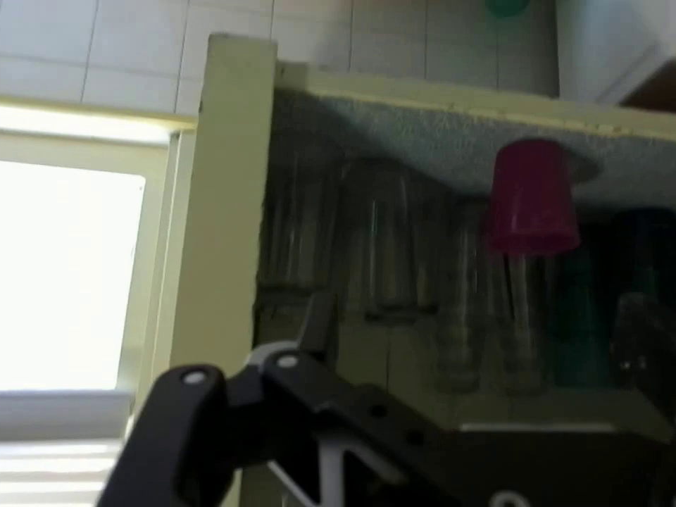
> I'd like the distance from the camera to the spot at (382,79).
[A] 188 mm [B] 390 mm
B
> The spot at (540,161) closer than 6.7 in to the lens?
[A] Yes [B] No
B
